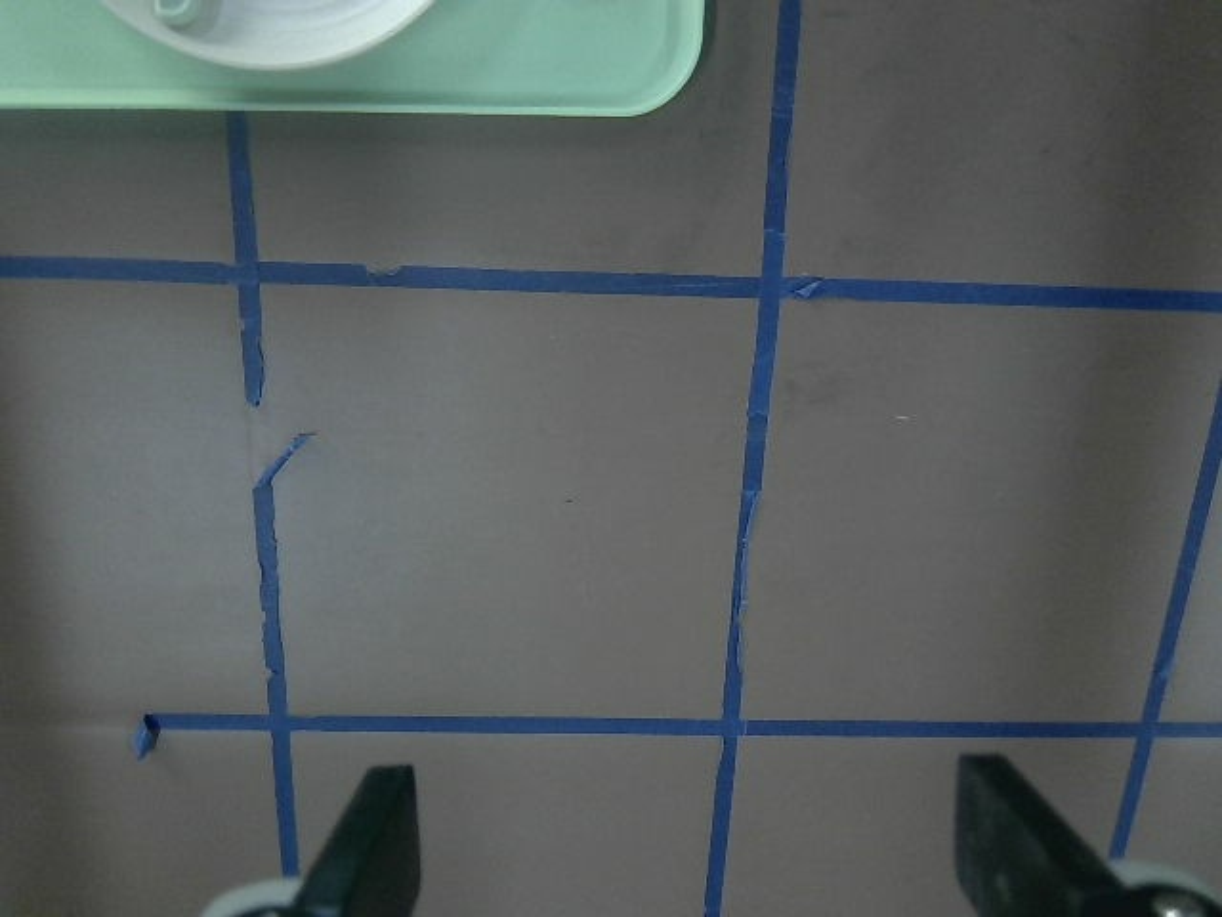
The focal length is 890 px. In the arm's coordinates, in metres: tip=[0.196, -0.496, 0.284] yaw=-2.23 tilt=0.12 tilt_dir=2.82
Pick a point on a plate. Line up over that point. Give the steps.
Plate: pixel (235, 33)
Going straight down, the gripper lands at: (619, 454)
Offset right in the picture ≈ -0.160 m
Offset up in the picture ≈ 0.192 m
Picture right, in the arm's axes = (cos(yaw), sin(yaw)) = (cos(-2.23), sin(-2.23)) = (-0.612, -0.790)
Picture up, in the arm's axes = (-sin(yaw), cos(yaw)) = (0.790, -0.612)
Move = offset right × picture right + offset up × picture up = -0.160 × (-0.612, -0.790) + 0.192 × (0.790, -0.612) = (0.250, 0.009) m
Goal = tip + move = (0.196, -0.496) + (0.250, 0.009) = (0.446, -0.487) m
Distance to move = √(0.250² + 0.009²) = 0.250 m
Already lined up (within 0.02 m)? 0.250 ≥ 0.02, so no
